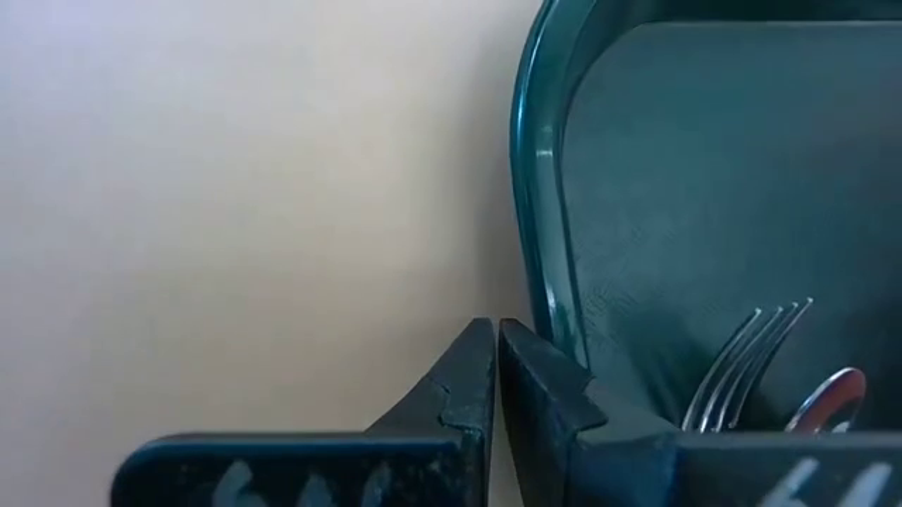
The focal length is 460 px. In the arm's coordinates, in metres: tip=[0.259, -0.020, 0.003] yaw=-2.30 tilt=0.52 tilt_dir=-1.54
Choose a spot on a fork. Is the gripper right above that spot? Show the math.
Fork: pixel (747, 354)
Where the gripper would land: (466, 325)
Error right in the picture ≈ 0.079 m
Error up in the picture ≈ -0.010 m
Picture right, in the arm's axes = (cos(yaw), sin(yaw)) = (cos(-2.30), sin(-2.30)) = (-0.666, -0.746)
Picture up, in the arm's axes = (-sin(yaw), cos(yaw)) = (0.746, -0.666)
Move = error right × picture right + error up × picture up = 0.079 × (-0.666, -0.746) + (-0.010) × (0.746, -0.666) = (-0.060, -0.052) m
Target = tip + move = (0.259, -0.020) + (-0.060, -0.052) = (0.199, -0.072) m
Distance to move = √((-0.060)² + (-0.052)²) = 0.079 m
Lined up (within 0.02 m)? 0.079 ≥ 0.02, so no
